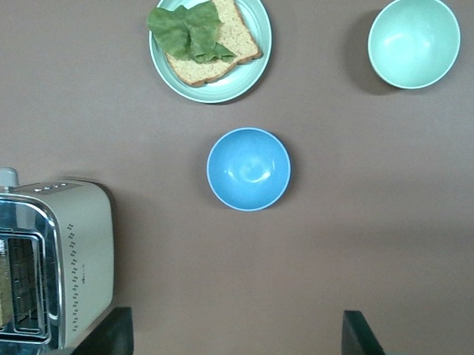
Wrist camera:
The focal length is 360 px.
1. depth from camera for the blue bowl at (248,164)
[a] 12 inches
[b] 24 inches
b
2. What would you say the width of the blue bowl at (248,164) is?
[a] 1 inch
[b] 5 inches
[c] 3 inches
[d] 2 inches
b
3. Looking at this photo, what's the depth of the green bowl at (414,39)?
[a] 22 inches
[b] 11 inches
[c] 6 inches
a
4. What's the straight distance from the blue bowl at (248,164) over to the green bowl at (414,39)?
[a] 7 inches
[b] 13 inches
b
